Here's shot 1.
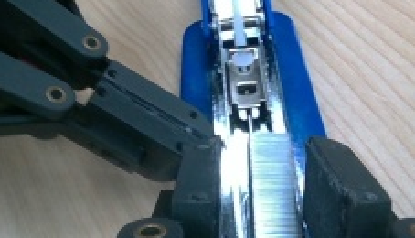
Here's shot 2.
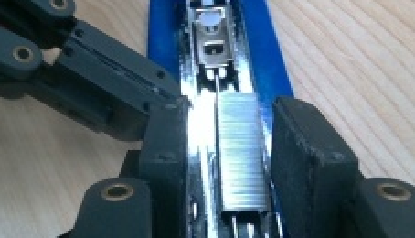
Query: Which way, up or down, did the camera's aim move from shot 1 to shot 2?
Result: Down
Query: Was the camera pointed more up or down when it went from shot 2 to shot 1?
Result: Up
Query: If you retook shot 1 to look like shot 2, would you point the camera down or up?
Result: Down
